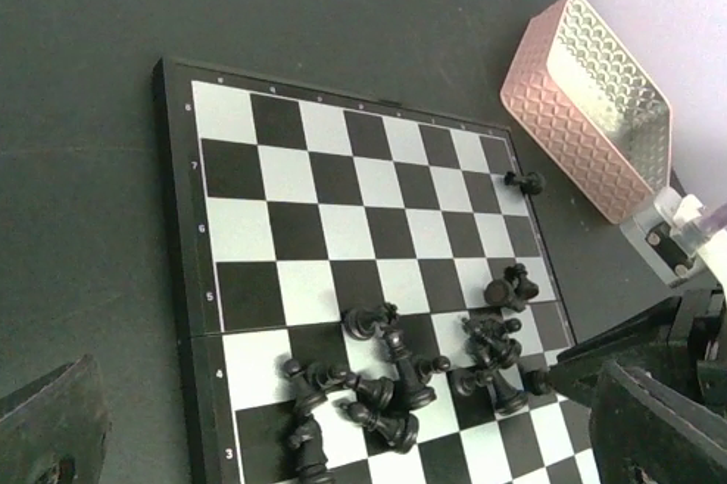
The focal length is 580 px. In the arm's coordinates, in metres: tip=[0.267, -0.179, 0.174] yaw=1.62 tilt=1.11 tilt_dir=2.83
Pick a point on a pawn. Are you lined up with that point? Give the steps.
Pawn: pixel (308, 397)
Where the gripper would land, going straight down: (88, 476)
Error right in the picture ≈ 0.077 m
Error up in the picture ≈ 0.034 m
Picture right, in the arm's axes = (cos(yaw), sin(yaw)) = (cos(1.62), sin(1.62)) = (-0.049, 0.999)
Picture up, in the arm's axes = (-sin(yaw), cos(yaw)) = (-0.999, -0.049)
Move = error right * picture right + error up * picture up = 0.077 * (-0.049, 0.999) + 0.034 * (-0.999, -0.049) = (-0.038, 0.075) m
Goal = tip + move = (0.267, -0.179) + (-0.038, 0.075) = (0.229, -0.104) m
Distance to move = sqrt((-0.038)^2 + 0.075^2) = 0.084 m
Lined up (within 0.02 m)? 0.084 >= 0.02, so no
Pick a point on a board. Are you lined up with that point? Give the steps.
Board: pixel (318, 203)
Where the gripper would land, going straight down: (88, 476)
Error right in the picture ≈ 0.082 m
Error up in the picture ≈ 0.137 m
Picture right, in the arm's axes = (cos(yaw), sin(yaw)) = (cos(1.62), sin(1.62)) = (-0.049, 0.999)
Picture up, in the arm's axes = (-sin(yaw), cos(yaw)) = (-0.999, -0.049)
Move = error right * picture right + error up * picture up = 0.082 * (-0.049, 0.999) + 0.137 * (-0.999, -0.049) = (-0.141, 0.075) m
Goal = tip + move = (0.267, -0.179) + (-0.141, 0.075) = (0.126, -0.104) m
Distance to move = sqrt((-0.141)^2 + 0.075^2) = 0.160 m
Lined up (within 0.02 m)? 0.160 >= 0.02, so no
